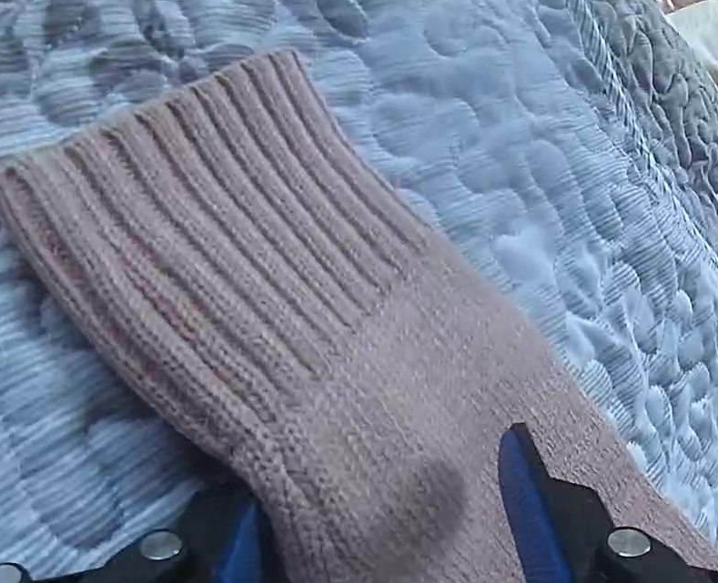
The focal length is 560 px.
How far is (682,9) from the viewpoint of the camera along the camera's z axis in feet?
1.451

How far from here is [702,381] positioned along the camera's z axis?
0.683ft

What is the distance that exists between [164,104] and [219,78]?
0.017m

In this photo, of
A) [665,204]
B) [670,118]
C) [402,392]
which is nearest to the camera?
[402,392]

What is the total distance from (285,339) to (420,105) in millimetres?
96

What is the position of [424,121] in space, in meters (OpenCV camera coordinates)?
(0.020, -0.054, 0.170)

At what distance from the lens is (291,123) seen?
0.136 meters

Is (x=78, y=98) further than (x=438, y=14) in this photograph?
No

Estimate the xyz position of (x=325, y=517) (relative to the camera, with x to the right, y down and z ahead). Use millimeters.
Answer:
(-7, 44, 103)

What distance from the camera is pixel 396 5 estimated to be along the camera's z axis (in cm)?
17.7

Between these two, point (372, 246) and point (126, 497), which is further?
point (372, 246)

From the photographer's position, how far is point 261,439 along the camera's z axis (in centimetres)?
10.2

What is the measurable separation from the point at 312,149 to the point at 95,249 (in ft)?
0.203

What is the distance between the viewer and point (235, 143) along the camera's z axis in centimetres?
12.5

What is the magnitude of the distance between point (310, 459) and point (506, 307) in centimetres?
7.7

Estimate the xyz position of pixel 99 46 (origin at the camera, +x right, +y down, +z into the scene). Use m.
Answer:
(-0.063, -0.058, 0.114)

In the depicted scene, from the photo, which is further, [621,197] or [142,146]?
[621,197]

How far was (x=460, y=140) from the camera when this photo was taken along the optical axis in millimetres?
175

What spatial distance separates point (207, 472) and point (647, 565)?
8.1 cm

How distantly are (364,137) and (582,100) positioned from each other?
0.415 ft

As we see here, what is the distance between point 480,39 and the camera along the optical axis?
198mm

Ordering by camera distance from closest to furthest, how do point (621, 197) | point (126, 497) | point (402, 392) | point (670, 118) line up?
point (126, 497)
point (402, 392)
point (621, 197)
point (670, 118)

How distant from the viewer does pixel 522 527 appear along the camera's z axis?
3.80 inches
